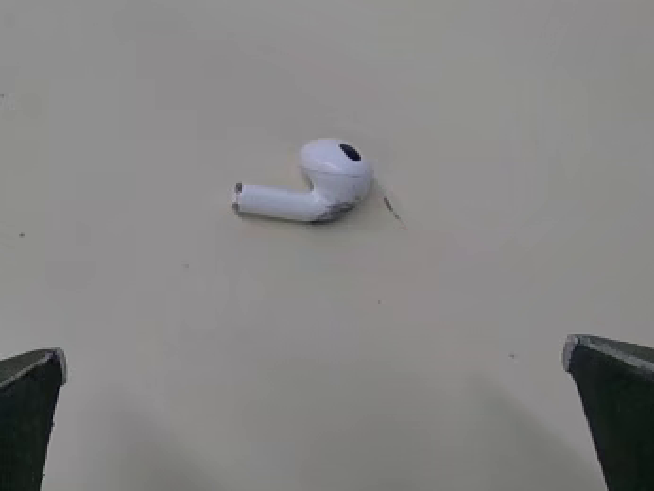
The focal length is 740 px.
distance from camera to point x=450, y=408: 13.4 cm
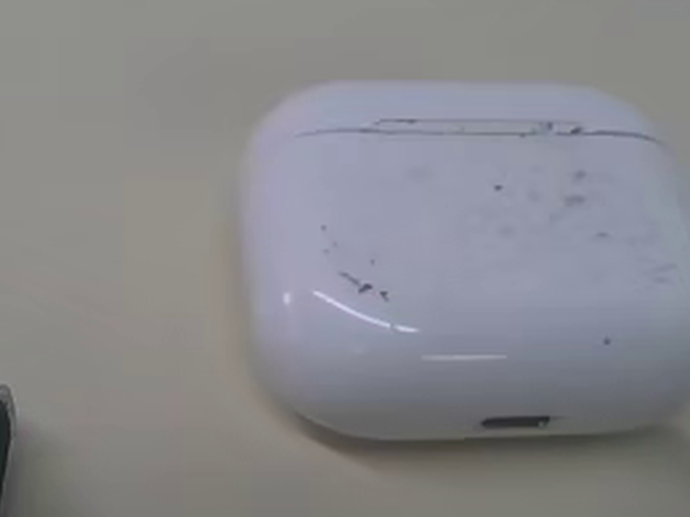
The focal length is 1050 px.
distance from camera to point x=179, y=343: 11.5 cm
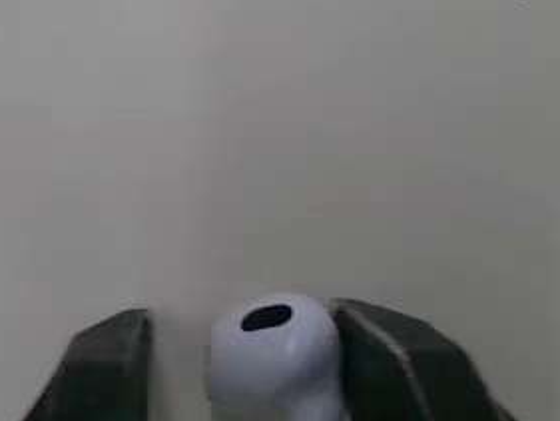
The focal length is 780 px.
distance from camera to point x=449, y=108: 10.6 cm
